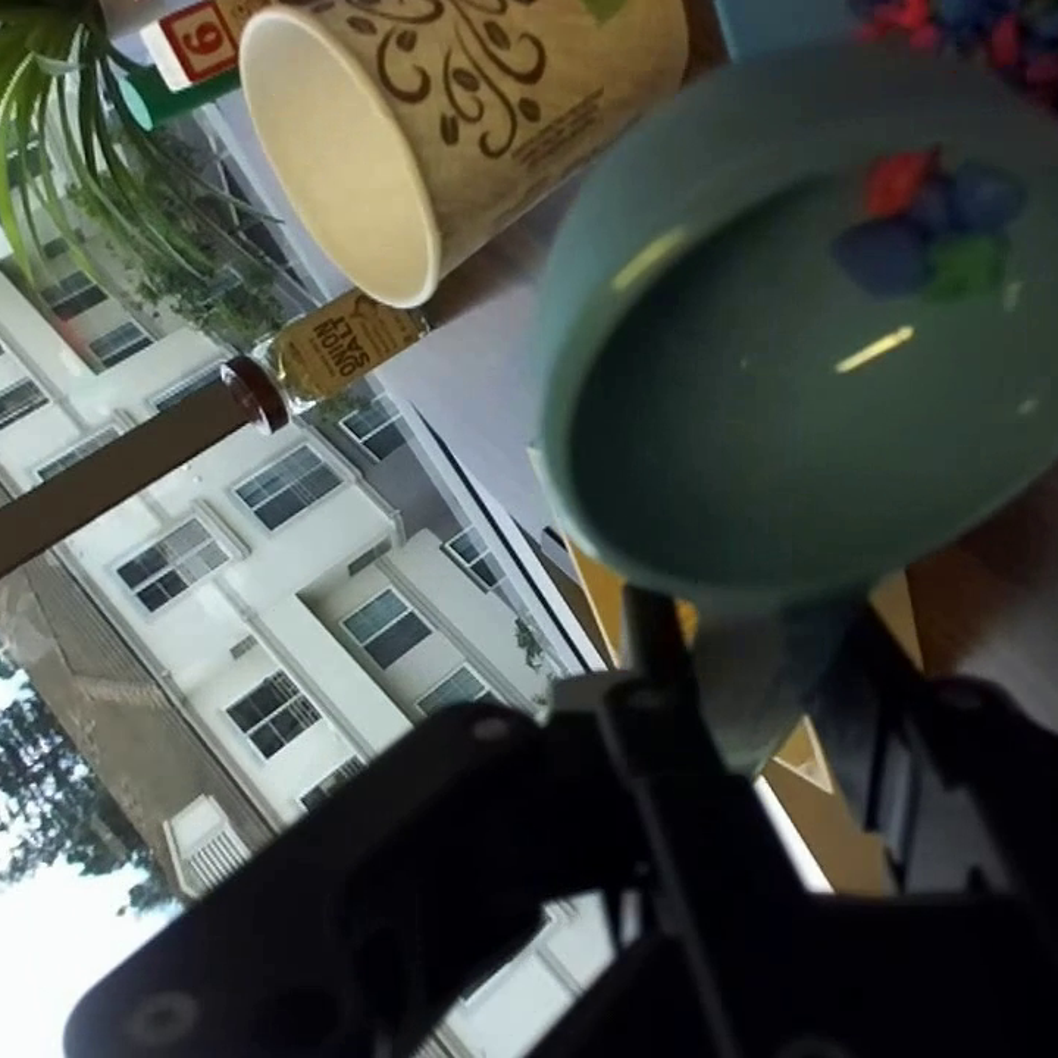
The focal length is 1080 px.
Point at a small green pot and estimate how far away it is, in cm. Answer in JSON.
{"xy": [797, 425], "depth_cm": 12.8}
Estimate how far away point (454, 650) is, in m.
5.339
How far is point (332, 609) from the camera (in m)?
5.269
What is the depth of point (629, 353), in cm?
12.2
